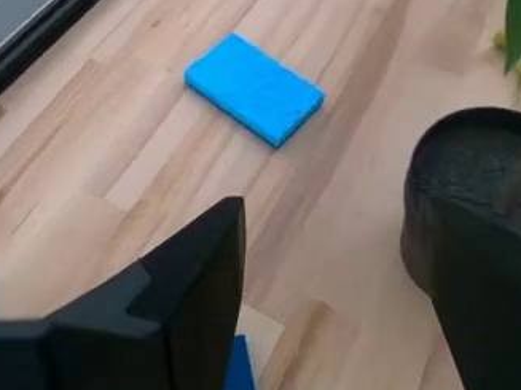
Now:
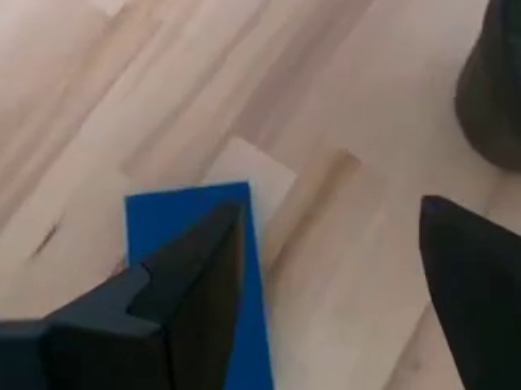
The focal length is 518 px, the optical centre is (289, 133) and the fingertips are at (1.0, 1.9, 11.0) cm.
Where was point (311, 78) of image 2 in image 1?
[287, 246]
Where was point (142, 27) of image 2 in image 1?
[152, 218]
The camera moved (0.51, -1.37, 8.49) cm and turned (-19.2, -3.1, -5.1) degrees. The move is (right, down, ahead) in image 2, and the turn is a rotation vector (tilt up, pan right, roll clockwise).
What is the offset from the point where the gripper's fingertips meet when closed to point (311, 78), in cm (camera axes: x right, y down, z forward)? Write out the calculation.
Same point in image 1: (287, 246)
Lens distortion: small
With the camera's turn undone = (287, 246) rotated by (19.2, 3.1, 5.1) degrees = (313, 71)
Shift in y = 71 - 78 = -7 px, too small to triangulate
Depth by eye ~ 29.2 cm
Right of the camera = (x - centre x) * depth / focal length = (311 - 289) * 29.2 / 518 = 1.2 cm
Down from the camera = (y - centre y) * depth / focal length = (78 - 133) * 29.2 / 518 = -3.1 cm
From the fingertips = (right, down, depth) - fingertips = (1.2, -3.1, 29.2) - (1.0, 1.9, 11.0) = (0.2, -5.0, 18.2) cm
Between the fingers? no
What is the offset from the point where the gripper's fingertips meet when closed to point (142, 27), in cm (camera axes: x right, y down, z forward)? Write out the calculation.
Same point in image 1: (152, 218)
Lens distortion: small
With the camera's turn undone = (152, 218) rotated by (19.2, 3.1, 5.1) degrees = (182, 32)
Shift in x = 182 - 142 = 40 px
Pixels from centre = 182 - 289 = -107 px
Depth = (focal length * move right - pixels from centre * move ahead) / shift = (518 * 0.51 - (-107) * 8.49) / 40 = (264.18 - (-908.43)) / 40 = 1172.61 / 40 = 29.3 cm
Right of the camera = (x - centre x) * depth / focal length = (142 - 289) * 29.3 / 518 = -8.3 cm
Down from the camera = (y - centre y) * depth / focal length = (27 - 133) * 29.3 / 518 = -6.0 cm
From the fingertips = (right, down, depth) - fingertips = (-8.3, -6.0, 29.3) - (1.0, 1.9, 11.0) = (-9.3, -7.9, 18.3) cm
Between the fingers? no
